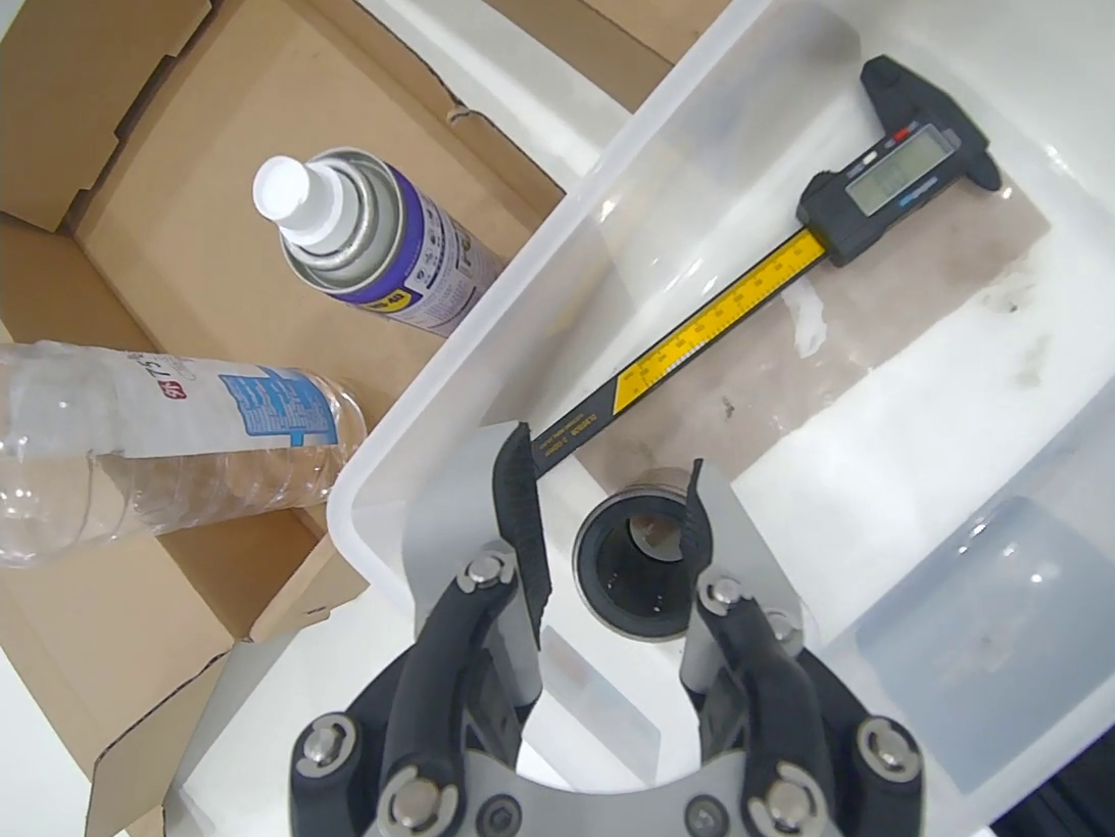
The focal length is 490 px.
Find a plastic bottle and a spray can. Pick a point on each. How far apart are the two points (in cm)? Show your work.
Plastic bottle: pixel (115, 446), depth ~ 13.7 cm
Spray can: pixel (360, 235), depth ~ 13.3 cm
Offset across the image ~ 9.8 cm
Depth offset = 13.7 - 13.3 = 0.4 cm
Straight-line distance = sqrt(offset across the image**2 + depth offset**2) = sqrt(9.8**2 + 0.4**2) = 9.8 cm
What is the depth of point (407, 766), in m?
0.063
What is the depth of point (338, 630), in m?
0.263
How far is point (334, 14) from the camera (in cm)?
21.3
